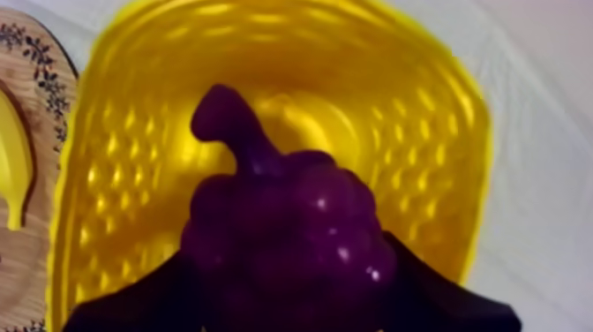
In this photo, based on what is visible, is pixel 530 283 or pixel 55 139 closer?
pixel 55 139

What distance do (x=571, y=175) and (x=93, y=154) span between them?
41.3 cm

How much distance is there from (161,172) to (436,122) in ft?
0.54

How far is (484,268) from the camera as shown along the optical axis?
0.27m

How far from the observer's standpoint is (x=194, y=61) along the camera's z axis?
0.17 m

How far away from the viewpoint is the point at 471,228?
14.4 centimetres

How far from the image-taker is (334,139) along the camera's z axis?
0.23 meters

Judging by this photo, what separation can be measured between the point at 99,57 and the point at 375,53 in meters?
0.13

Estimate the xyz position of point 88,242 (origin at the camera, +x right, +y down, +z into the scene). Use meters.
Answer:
(-0.099, 0.034, 0.131)

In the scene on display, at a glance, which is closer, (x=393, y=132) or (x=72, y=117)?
(x=72, y=117)

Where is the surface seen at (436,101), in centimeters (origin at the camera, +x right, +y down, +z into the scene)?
(6.8, -3.4, 16.8)

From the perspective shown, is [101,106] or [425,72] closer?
[101,106]

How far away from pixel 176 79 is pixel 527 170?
11.85 inches

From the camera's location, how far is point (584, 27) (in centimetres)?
30.2

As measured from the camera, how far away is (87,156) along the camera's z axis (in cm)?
12.0

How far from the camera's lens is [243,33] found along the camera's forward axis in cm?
16.3

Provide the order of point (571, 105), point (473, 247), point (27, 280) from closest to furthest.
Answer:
point (473, 247) < point (27, 280) < point (571, 105)

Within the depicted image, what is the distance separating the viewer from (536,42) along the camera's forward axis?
27.9 cm

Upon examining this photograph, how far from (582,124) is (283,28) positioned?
1.166 feet

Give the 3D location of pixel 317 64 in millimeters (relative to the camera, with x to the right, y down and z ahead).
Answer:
(6, -59, 192)

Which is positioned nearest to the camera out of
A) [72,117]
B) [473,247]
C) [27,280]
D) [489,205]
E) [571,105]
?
[72,117]

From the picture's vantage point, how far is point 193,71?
180mm

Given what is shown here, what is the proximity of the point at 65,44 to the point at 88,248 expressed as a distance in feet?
0.53
